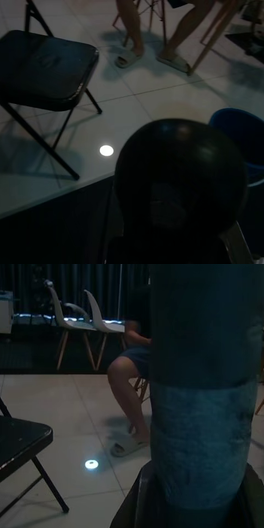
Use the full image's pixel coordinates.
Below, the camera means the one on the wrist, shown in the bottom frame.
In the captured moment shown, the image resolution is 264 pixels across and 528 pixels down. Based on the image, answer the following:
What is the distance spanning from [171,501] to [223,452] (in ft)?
0.057

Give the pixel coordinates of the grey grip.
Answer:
(206, 380)

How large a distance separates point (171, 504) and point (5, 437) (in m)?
0.954

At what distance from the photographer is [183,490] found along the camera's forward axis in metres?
0.071

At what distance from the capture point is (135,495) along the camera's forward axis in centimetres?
7.4

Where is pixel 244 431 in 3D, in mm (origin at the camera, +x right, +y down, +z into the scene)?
(27, 9, 71)

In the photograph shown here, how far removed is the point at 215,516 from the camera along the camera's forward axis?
0.071 meters

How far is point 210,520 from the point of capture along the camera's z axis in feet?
0.234

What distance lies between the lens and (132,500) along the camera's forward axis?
0.243 feet

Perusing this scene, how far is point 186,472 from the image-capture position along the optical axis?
75 millimetres

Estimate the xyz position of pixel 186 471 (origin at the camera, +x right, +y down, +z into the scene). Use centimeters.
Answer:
(1.4, 1.9, 7.5)

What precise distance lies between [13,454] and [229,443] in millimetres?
888

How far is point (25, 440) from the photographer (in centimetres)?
93.4

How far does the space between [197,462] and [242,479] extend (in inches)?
0.46

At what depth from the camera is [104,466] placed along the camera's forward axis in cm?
145.2
